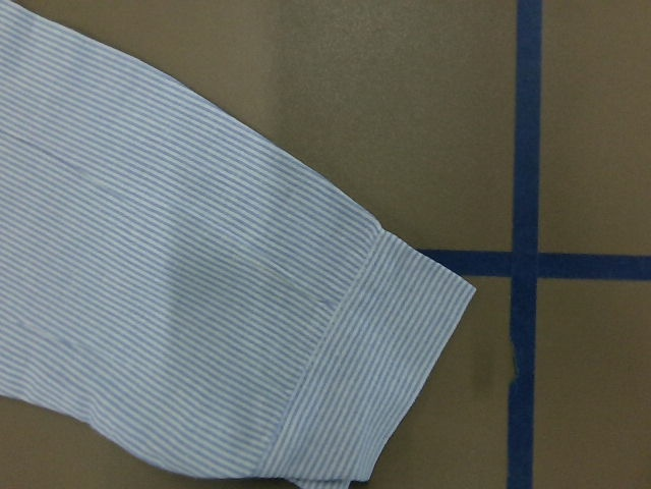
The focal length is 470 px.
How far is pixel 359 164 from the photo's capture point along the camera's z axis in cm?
19.0

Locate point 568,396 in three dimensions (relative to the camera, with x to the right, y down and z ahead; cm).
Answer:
(9.4, 6.0, 18.3)

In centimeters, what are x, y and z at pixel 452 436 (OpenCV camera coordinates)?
(4.9, 7.6, 18.4)

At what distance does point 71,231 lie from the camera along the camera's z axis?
19.6cm

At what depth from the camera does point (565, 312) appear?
0.184 metres

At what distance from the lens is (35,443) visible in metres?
0.192

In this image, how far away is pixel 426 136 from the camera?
7.45 inches

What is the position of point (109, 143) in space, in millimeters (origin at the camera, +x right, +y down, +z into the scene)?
(-91, -42, 196)

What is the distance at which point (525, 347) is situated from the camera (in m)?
0.184

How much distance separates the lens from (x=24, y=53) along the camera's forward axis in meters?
0.200

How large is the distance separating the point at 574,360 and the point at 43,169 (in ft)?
0.752

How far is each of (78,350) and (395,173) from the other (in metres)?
0.148

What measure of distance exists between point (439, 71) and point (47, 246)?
17.7 cm

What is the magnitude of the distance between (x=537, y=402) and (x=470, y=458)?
34 millimetres

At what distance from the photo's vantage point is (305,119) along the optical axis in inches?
7.57

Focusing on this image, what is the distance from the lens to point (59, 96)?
0.198 metres

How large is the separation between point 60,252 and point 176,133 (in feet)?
0.226

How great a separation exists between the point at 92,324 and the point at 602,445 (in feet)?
0.686
